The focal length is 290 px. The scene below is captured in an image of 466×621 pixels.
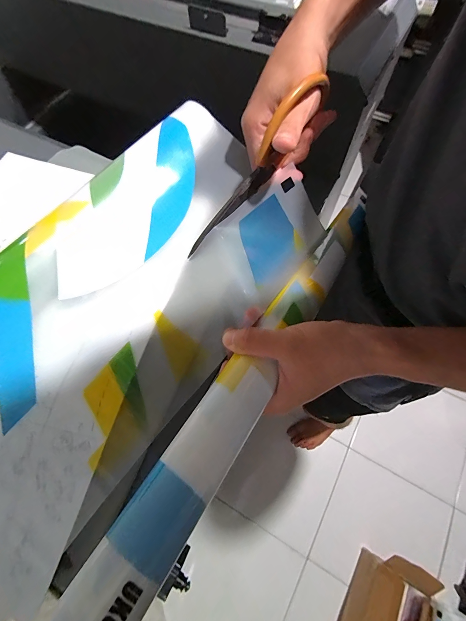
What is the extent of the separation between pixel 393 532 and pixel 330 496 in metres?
0.199

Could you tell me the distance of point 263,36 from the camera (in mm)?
401

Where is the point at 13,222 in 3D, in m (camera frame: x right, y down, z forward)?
(-0.430, -0.172, 0.569)

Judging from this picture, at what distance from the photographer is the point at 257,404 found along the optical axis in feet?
0.757

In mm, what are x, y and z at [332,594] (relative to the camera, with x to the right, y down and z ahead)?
(317, 906, 929)

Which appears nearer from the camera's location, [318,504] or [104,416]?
[104,416]

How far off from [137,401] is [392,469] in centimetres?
114.1

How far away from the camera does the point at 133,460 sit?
0.799ft

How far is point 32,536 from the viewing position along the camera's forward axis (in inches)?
9.22

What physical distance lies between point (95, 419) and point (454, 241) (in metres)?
0.339

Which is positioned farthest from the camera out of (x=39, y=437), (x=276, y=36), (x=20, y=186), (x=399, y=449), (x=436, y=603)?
(x=399, y=449)

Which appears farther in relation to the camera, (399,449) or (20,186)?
(399,449)

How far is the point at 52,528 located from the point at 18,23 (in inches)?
46.57

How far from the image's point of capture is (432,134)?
0.238 metres

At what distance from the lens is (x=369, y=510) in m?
0.961

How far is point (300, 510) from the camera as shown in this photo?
1.027 m

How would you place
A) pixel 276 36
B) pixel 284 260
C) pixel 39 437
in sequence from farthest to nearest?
pixel 276 36 → pixel 284 260 → pixel 39 437

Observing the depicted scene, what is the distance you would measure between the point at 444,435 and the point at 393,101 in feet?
3.782

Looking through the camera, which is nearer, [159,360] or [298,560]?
[159,360]

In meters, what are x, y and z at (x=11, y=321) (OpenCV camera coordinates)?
(-0.200, 0.010, 0.263)

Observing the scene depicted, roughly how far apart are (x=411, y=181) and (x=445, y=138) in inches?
1.64

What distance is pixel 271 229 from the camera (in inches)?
12.30

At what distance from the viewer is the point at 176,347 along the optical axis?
278 mm
